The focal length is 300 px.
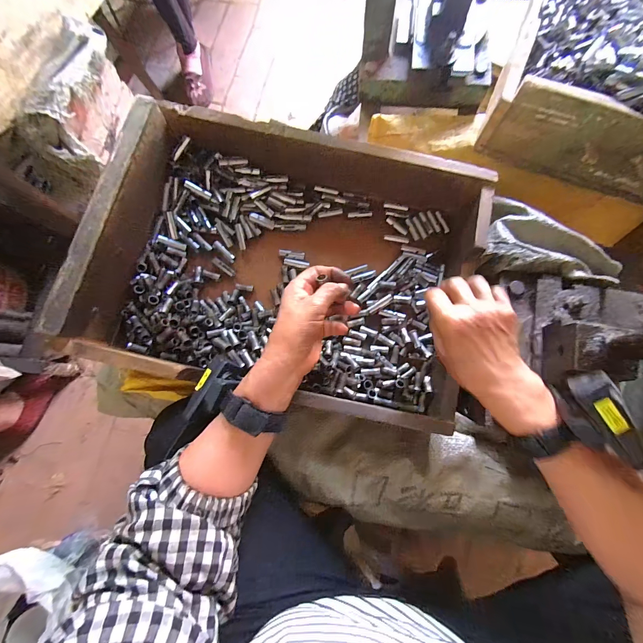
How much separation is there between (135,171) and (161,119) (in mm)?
84

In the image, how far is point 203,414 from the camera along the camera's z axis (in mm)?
299

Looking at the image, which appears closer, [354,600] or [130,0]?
[354,600]

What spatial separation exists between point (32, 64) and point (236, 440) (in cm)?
83.2

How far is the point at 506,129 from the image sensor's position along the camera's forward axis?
454mm

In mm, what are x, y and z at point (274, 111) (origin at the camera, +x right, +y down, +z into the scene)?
(-160, -714, 1017)

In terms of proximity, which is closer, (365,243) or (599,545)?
(599,545)

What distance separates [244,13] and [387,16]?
3.393ft

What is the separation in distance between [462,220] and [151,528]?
0.496 meters

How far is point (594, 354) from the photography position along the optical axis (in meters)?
0.303

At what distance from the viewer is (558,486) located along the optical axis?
0.282m

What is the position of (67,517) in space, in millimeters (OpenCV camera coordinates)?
(-671, 518, 791)

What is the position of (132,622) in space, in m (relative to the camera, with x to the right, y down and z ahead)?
(-0.129, 0.205, 0.204)

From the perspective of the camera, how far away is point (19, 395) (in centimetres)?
74.5

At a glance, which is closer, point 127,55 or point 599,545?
point 599,545

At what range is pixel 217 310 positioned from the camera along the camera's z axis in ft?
1.355

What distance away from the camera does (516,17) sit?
0.505m

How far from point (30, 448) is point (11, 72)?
0.875 meters

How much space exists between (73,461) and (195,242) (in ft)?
2.585

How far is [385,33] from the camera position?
0.478 meters

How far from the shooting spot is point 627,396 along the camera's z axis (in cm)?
37.3

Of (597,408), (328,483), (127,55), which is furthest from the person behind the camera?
(127,55)

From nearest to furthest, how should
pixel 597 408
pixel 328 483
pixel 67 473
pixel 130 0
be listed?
pixel 597 408
pixel 328 483
pixel 67 473
pixel 130 0
